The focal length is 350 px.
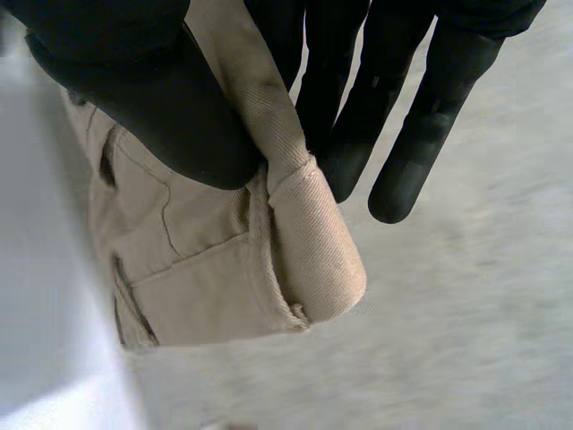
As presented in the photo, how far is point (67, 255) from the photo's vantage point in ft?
1.725

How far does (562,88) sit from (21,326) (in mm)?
854

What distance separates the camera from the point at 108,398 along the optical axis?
488 mm

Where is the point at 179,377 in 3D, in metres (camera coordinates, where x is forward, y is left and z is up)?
(0.552, 0.164, -0.261)

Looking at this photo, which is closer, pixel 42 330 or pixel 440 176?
pixel 42 330

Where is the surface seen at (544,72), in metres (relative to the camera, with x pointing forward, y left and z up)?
(0.589, -0.441, 0.236)

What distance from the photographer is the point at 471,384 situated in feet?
1.751

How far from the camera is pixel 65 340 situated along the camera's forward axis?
0.452 metres

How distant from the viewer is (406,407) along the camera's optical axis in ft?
1.751

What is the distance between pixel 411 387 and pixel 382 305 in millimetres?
129

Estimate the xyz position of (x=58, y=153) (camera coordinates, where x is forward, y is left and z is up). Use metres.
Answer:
(0.605, 0.389, 0.101)

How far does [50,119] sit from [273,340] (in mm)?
540

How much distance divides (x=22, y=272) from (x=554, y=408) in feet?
2.506

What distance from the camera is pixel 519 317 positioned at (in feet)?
1.781

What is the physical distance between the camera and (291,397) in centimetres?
54.2

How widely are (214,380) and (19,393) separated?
0.863ft

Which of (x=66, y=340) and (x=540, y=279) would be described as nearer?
(x=66, y=340)

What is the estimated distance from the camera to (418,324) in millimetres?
548

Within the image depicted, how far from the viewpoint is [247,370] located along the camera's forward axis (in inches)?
21.63

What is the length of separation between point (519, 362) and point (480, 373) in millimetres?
63

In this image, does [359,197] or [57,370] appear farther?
[359,197]
